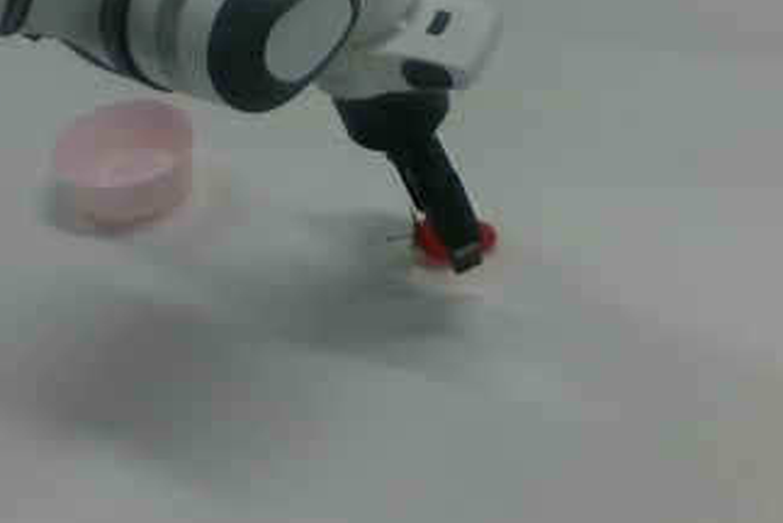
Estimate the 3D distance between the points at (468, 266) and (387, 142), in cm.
11.8
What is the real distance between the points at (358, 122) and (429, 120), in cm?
4.6
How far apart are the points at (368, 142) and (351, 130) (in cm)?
1.4
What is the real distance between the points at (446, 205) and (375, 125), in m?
0.07
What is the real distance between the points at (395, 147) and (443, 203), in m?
0.05
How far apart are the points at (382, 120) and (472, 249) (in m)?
0.12
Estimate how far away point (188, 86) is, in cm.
85.9
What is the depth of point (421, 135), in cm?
97.3
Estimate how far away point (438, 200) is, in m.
0.96
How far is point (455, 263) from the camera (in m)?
1.03
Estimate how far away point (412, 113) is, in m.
0.96
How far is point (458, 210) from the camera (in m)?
0.97
